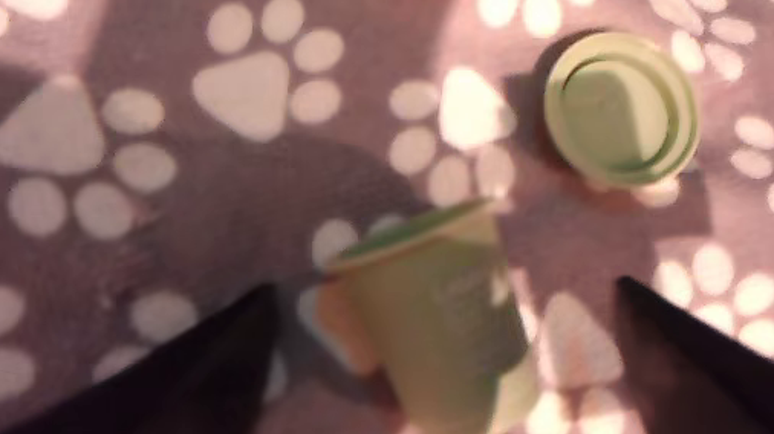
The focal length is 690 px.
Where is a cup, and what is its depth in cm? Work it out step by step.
Location: (426, 281)
Edge pixels: (382, 356), (516, 302)
Span in the image = √((516 − 382)² + (356 − 302)²) = 144 px
Physical span ≈ 2.5 cm
Distance from the camera = focal length × physical span / span in the image = 690 × 2.5 / 144 = 12.0 cm
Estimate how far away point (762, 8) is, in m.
0.185
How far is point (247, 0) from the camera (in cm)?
14.7
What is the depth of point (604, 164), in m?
0.158
